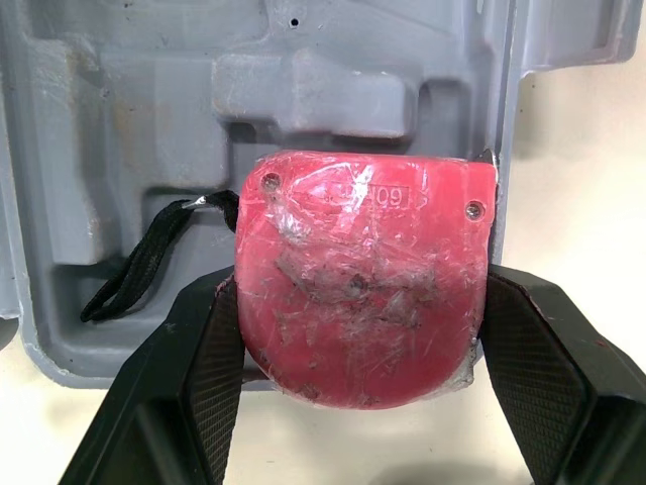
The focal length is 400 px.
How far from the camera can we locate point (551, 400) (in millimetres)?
66

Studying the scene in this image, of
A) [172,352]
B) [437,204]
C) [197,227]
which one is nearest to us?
[172,352]

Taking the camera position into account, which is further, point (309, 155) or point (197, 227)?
point (197, 227)

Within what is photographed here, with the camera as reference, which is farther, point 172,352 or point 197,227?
point 197,227

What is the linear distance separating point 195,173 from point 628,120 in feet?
0.409

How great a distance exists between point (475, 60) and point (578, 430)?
84 mm

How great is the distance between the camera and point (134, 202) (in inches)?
4.19

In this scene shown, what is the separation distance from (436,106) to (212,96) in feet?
0.190

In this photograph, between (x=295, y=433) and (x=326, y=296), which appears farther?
(x=295, y=433)

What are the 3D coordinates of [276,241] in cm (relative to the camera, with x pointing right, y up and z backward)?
(-1.0, 0.0, -8.5)

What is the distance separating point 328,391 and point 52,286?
0.075m

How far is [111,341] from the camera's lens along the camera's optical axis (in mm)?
107

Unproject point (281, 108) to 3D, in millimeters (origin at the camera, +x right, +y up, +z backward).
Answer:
(-10, 32, -94)

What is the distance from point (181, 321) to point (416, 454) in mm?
106

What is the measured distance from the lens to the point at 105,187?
0.335ft

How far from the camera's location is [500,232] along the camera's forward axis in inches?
4.14

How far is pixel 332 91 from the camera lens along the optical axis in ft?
0.303

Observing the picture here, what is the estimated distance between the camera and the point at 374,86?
93mm

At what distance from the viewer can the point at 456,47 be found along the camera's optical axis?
3.98 inches

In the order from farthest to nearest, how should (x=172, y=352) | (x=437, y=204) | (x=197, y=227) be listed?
(x=197, y=227)
(x=437, y=204)
(x=172, y=352)

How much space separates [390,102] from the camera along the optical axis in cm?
9.3

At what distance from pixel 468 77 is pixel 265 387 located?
93 mm

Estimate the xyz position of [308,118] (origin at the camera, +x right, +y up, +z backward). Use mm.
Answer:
(-4, 29, -93)
